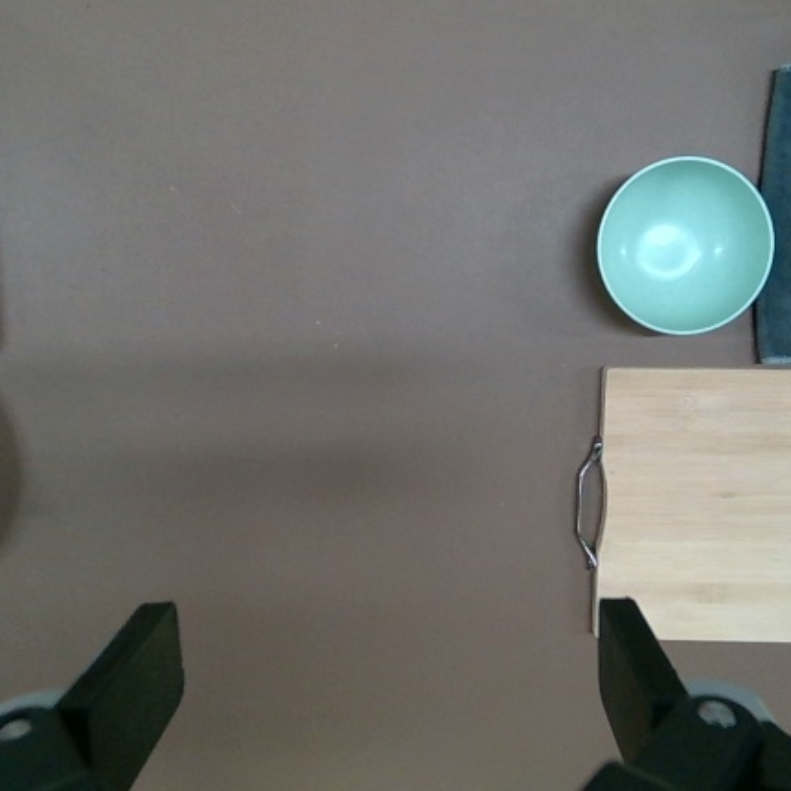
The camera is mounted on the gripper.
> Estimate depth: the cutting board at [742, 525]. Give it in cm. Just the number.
60.0
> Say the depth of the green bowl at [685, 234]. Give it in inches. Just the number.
22.6
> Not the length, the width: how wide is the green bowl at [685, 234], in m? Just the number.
0.130
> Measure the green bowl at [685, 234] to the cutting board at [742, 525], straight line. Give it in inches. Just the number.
9.8
